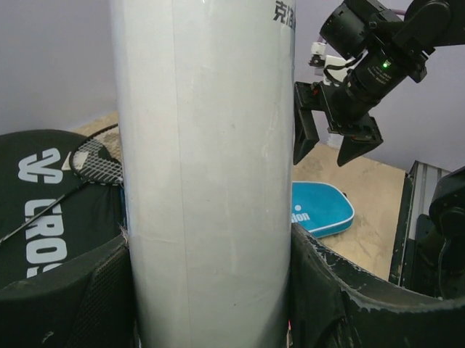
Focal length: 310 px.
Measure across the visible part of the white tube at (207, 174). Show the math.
Actual span ~ 5.0 cm
Edge pixels: (125, 174), (290, 174)
Span in pixels = 290 - 125 = 165 px
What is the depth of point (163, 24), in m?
0.077
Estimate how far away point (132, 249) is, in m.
0.100
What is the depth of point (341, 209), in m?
0.520
